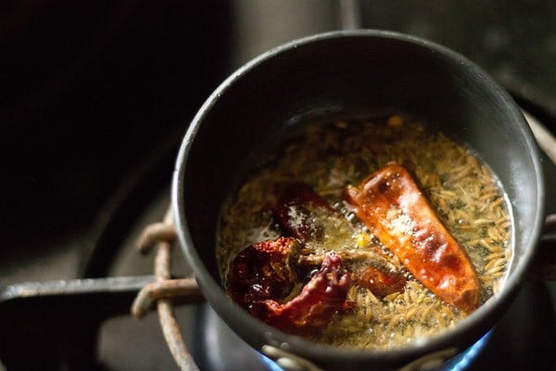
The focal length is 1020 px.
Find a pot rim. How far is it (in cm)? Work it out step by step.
Pixel: (327, 350)
Endpoints: (174, 208), (538, 233)
Size in pixels = sqrt((538 - 174)**2 + (233 - 208)**2) = 365 px
Actual size ~ 9.5 cm
Depth = focal length * actual size / size in pixels = 1020 * 9.5 / 365 = 26.5 cm
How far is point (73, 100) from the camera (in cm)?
38.7
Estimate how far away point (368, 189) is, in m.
0.320
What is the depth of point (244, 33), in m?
0.406
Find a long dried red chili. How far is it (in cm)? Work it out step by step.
Pixel: (416, 235)
Endpoints: (368, 177), (475, 307)
Size in pixels = sqrt((475 - 368)**2 + (307 - 177)**2) = 168 px
Actual size ~ 5.0 cm
Depth = focal length * actual size / size in pixels = 1020 * 5.0 / 168 = 30.4 cm
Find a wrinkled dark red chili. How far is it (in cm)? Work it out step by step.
Pixel: (309, 301)
Endpoints: (272, 326), (348, 275)
Size in pixels = sqrt((348 - 272)**2 + (326 - 275)**2) = 92 px
Actual size ~ 2.6 cm
Depth = focal length * actual size / size in pixels = 1020 * 2.6 / 92 = 28.8 cm
